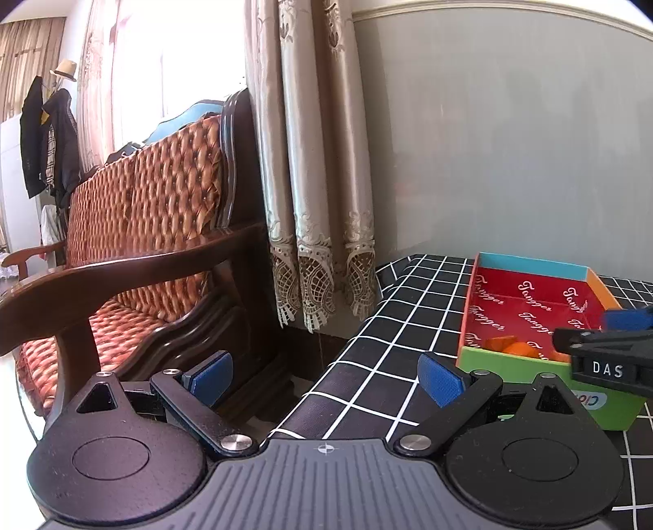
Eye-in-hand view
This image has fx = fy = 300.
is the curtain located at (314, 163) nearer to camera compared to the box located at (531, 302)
no

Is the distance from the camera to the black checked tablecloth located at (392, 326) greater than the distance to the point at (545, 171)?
no

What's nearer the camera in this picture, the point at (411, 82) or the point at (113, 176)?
point at (411, 82)

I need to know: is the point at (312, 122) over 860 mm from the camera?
no

